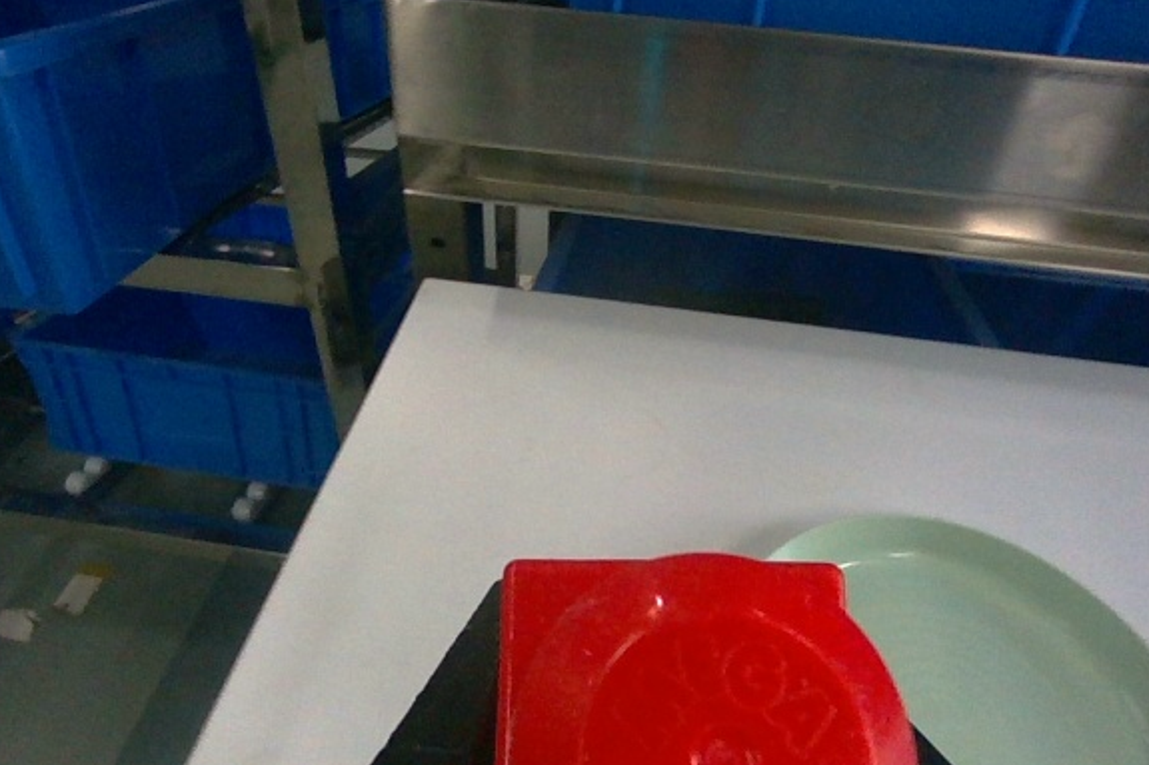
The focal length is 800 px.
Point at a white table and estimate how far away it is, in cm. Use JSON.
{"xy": [610, 434], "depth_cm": 43.6}
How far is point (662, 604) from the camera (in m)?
0.071
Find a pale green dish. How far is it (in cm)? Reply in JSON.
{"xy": [1040, 662], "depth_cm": 33.9}
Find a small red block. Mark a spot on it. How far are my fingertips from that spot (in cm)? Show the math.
Where the fingertips would meet: at (635, 606), depth ≈ 10.1 cm
Small red block: at (690, 734), depth ≈ 6.3 cm
Forward = object depth - fingertip depth = 6.3 - 10.1 = -3.8 cm
Right of the fingertips ≈ 0.1 cm
Down from the fingertips ≈ 0.2 cm
Straight-line distance = sqrt(forward^2 + right^2 + down^2) = sqrt((-3.8)^2 + 0.1^2 + 0.2^2) = 3.8 cm
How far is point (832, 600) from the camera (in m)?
0.070
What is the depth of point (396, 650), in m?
0.336
